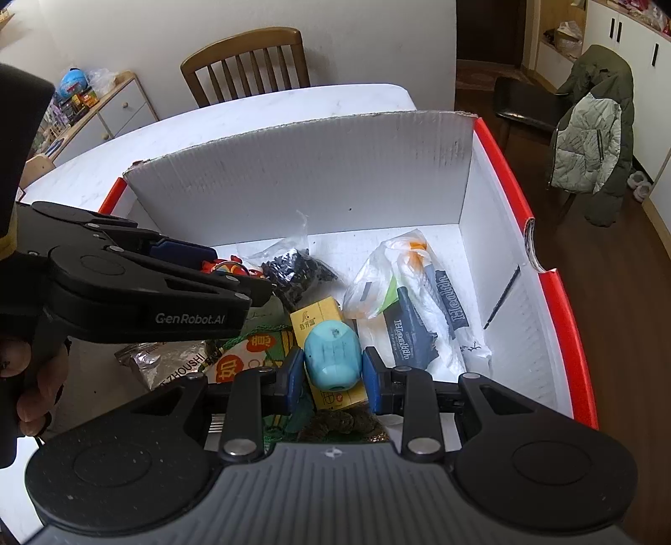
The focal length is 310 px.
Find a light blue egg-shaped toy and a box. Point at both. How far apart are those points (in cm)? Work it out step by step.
Light blue egg-shaped toy: at (331, 343), depth ≈ 14.4 cm
Box: at (327, 309), depth ≈ 19.7 cm
Difference in the image plane ≈ 1.1 cm
Depth difference = 19.7 - 14.4 = 5.3 cm
Distance = √(difference in the image plane² + depth difference²) = √(1.1² + 5.3²) = 5.4 cm
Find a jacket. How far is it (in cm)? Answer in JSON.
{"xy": [588, 156], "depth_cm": 74.0}
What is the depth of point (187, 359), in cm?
19.0
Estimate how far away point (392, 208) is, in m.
0.25
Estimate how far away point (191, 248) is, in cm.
19.9
